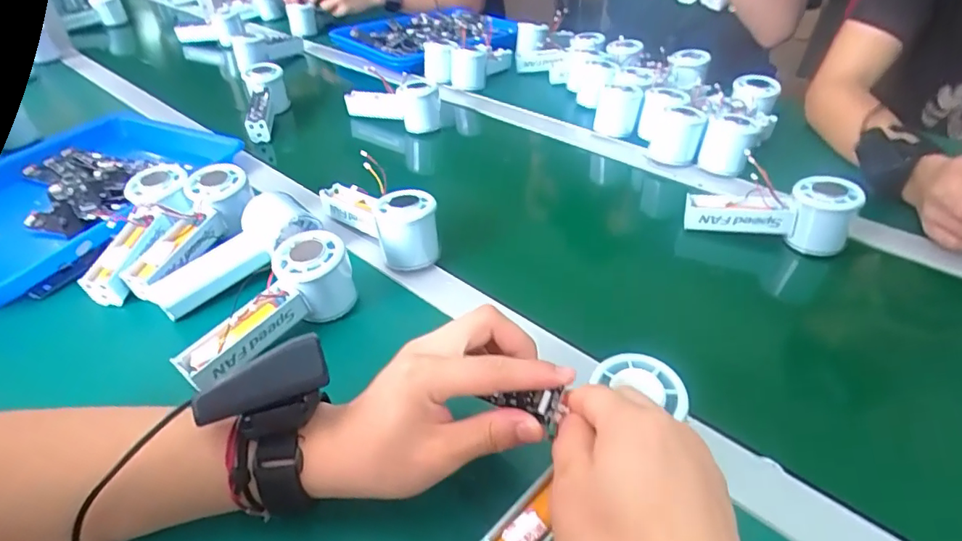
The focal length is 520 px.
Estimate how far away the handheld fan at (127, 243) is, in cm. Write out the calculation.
Edge pixels: (180, 165), (87, 296)
Physical span ≈ 15.0 cm
Span in the image = sqrt((180 - 87)^2 + (296 - 165)^2) = 161 px
Distance from the camera = focal length * physical span / span in the image = 520 * 15.0 / 161 = 48.4 cm
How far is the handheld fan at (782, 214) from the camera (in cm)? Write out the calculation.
Edge pixels: (686, 195), (849, 229)
Physical span ≈ 16.9 cm
Span in the image = sqrt((849 - 686)^2 + (229 - 195)^2) = 167 px
Distance from the camera = focal length * physical span / span in the image = 520 * 16.9 / 167 = 52.6 cm
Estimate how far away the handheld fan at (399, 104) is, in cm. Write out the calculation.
Edge pixels: (347, 113), (439, 95)
Physical span ≈ 13.4 cm
Span in the image = sqrt((439 - 347)^2 + (113 - 95)^2) = 94 px
Distance from the camera = focal length * physical span / span in the image = 520 * 13.4 / 94 = 74.1 cm
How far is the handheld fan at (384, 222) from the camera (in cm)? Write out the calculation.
Edge pixels: (322, 206), (437, 206)
Physical span ≈ 11.4 cm
Span in the image = 437 - 322 = 115 px
Distance from the camera = focal length * physical span / span in the image = 520 * 11.4 / 115 = 51.5 cm
